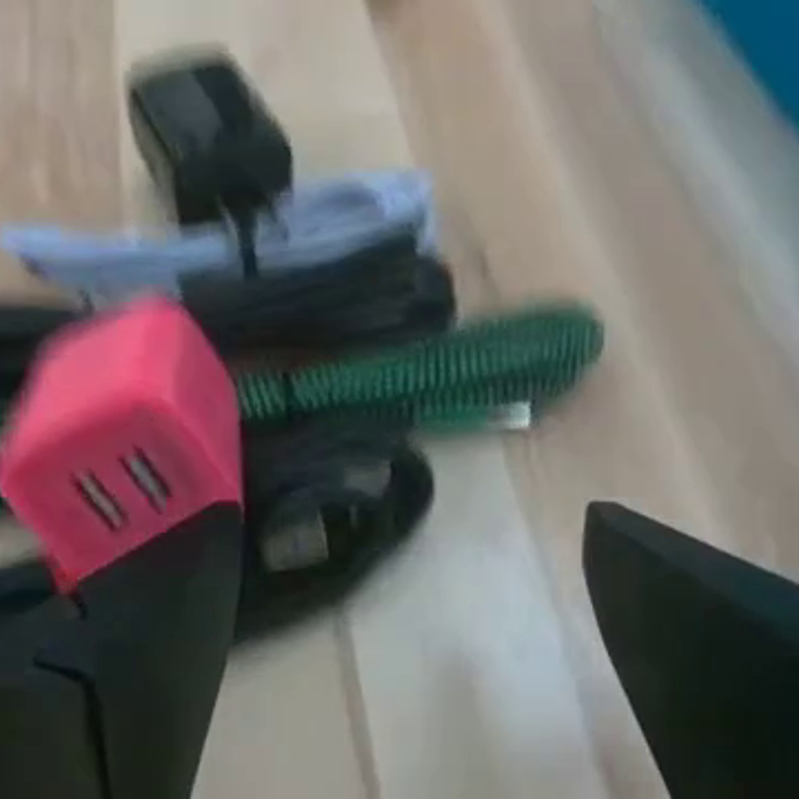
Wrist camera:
- If you crop this photo a little at a time from the top edge, which of the black plug or the red charger block seen at [118, 433] gets cut off first?
(1) the red charger block
(2) the black plug
- 2
- If this photo were printed as a transparency, would the black plug appear on the right or left when viewed face-down?
(1) right
(2) left
- 1
- Raising the minimum range of a depth filter until one of the red charger block seen at [118, 433] or the black plug is dropped, which goes first?
(1) the red charger block
(2) the black plug
- 1
- Suppose the red charger block seen at [118, 433] gets bumped rightward in the photo. Does that move it toward the centre?
(1) no
(2) yes
- 2
- Pulled directly away from the camera, would the black plug lead the way ahead of the red charger block seen at [118, 433]?
(1) no
(2) yes
- 2
